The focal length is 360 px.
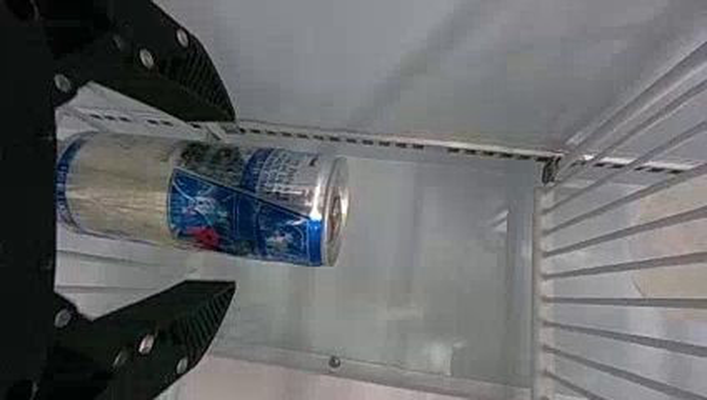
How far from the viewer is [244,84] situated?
24.5cm

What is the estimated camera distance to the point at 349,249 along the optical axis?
312 mm

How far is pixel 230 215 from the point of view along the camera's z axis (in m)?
0.15

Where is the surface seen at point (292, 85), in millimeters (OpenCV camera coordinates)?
(-44, -75, 240)

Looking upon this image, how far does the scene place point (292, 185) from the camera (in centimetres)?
14.8

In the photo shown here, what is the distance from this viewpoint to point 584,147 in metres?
0.24

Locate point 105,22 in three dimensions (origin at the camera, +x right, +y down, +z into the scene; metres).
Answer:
(-0.073, -0.051, 0.103)

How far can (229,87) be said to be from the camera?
9.95 inches

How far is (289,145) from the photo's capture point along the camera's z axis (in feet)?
1.08

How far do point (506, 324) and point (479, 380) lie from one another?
0.05 meters

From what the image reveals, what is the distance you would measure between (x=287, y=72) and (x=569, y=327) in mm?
238

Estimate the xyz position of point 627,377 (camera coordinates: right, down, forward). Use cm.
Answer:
(12.7, 8.5, 17.0)

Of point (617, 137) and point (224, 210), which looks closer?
point (224, 210)

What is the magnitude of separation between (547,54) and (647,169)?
168mm

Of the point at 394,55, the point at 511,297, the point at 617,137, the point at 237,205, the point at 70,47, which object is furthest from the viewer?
the point at 511,297

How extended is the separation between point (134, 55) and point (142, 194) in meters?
0.06

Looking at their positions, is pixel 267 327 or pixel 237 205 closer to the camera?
pixel 237 205

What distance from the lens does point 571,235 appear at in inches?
10.92

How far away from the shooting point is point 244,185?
14.9 cm

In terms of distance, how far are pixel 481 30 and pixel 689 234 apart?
24.9 cm

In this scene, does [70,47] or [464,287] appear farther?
[464,287]

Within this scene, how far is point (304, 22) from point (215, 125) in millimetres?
159

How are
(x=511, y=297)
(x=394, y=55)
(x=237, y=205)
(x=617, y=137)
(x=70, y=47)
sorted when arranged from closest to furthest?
(x=70, y=47), (x=237, y=205), (x=394, y=55), (x=617, y=137), (x=511, y=297)
